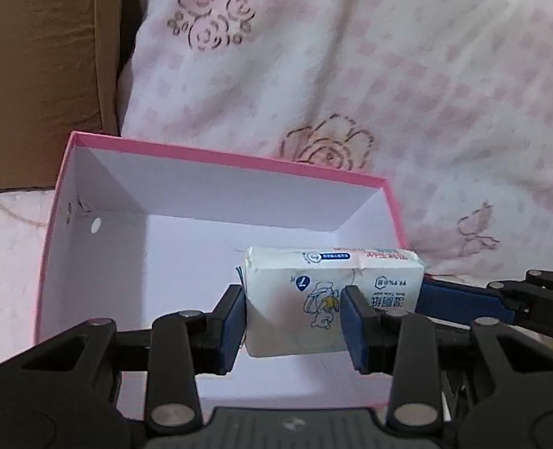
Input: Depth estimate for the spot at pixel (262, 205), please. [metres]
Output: 0.39 m
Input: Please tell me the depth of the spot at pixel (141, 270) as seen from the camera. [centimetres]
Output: 36 cm
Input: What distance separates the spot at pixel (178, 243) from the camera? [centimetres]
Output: 38 cm
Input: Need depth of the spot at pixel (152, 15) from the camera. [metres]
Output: 0.30 m
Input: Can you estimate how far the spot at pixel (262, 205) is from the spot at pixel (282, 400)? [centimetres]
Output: 18 cm
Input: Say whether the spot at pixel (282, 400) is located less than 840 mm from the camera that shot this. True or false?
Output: true
